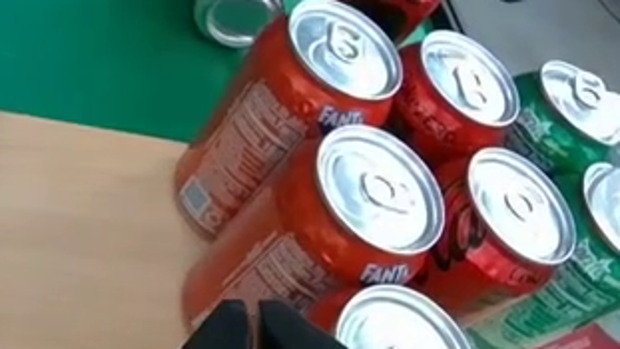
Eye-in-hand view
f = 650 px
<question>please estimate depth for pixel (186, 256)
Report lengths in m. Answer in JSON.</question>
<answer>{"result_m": 0.325}</answer>
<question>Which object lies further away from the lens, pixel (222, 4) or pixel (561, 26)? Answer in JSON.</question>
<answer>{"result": "pixel (561, 26)"}</answer>
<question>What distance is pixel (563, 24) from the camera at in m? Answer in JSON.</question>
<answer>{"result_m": 2.838}</answer>
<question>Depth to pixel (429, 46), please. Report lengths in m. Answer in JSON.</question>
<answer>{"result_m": 0.312}</answer>
